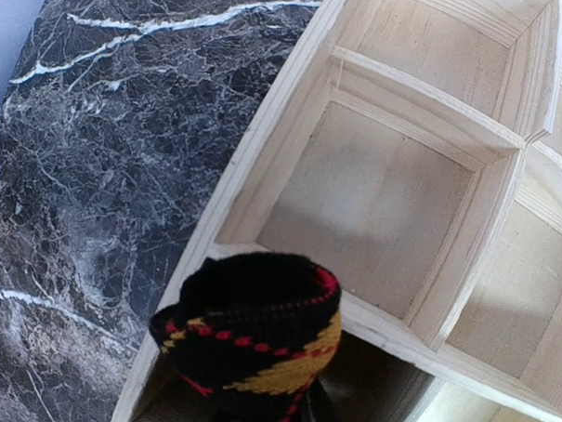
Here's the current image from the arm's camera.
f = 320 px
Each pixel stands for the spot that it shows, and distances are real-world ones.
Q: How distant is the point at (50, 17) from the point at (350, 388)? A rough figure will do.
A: 316 millimeters
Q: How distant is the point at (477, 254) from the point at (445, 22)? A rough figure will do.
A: 120 millimeters
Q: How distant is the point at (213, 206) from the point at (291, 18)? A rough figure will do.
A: 115 millimeters
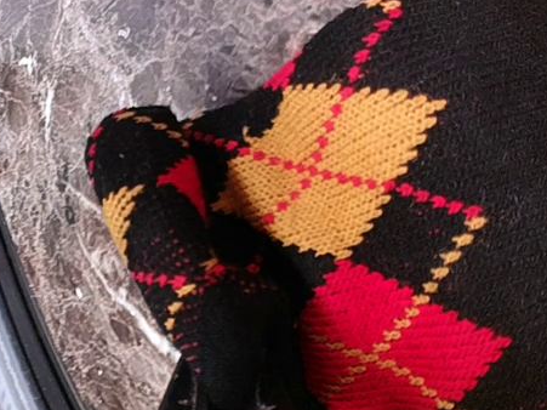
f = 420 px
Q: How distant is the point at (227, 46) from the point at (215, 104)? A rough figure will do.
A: 17 millimeters
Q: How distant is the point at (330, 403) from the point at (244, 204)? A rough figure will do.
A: 46 millimeters
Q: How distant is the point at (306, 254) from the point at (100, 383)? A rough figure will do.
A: 119 millimeters
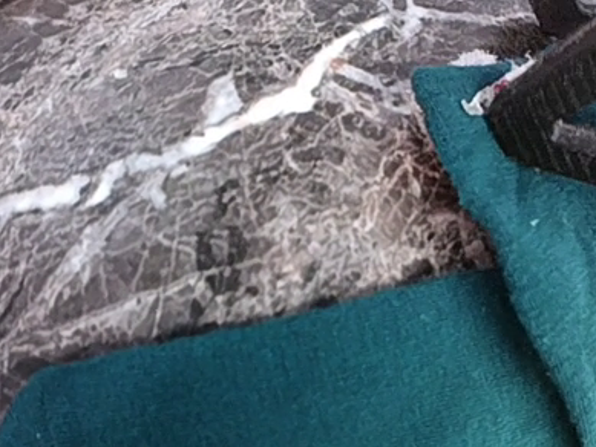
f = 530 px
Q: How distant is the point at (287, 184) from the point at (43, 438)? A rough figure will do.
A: 72 millimeters
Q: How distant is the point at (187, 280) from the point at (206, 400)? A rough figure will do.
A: 24 millimeters
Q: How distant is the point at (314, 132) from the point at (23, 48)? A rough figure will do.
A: 72 millimeters
